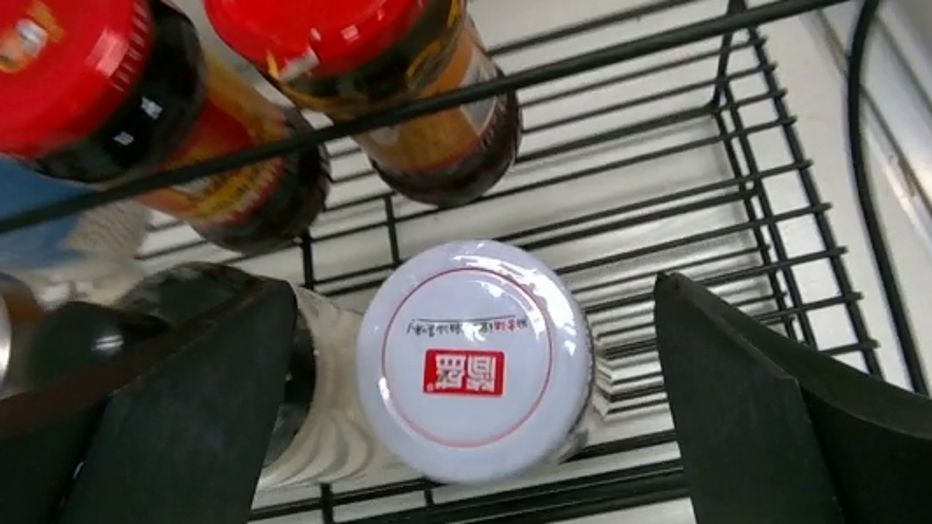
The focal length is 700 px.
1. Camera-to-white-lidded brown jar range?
17.2 centimeters.
